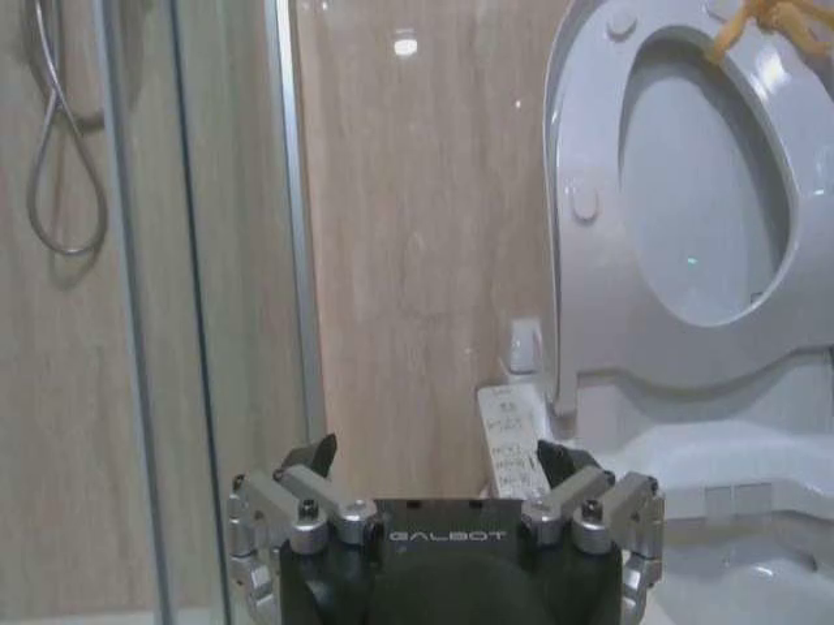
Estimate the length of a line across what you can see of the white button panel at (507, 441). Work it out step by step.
Real span ≈ 6.3 cm
Endpoints: (487, 445), (537, 437)
Span in the image = √((537 - 487)² + (445 - 437)²) = 51 px
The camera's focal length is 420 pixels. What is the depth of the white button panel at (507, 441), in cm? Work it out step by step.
Depth = focal length · real span / span in the image = 420 · 6.3 / 51 = 51.9 cm
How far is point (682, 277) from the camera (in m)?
0.558
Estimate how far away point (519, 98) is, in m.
0.840
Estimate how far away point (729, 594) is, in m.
0.520
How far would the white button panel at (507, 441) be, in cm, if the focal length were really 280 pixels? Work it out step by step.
Depth = focal length · real span / span in the image = 280 · 6.3 / 51 = 34.6 cm
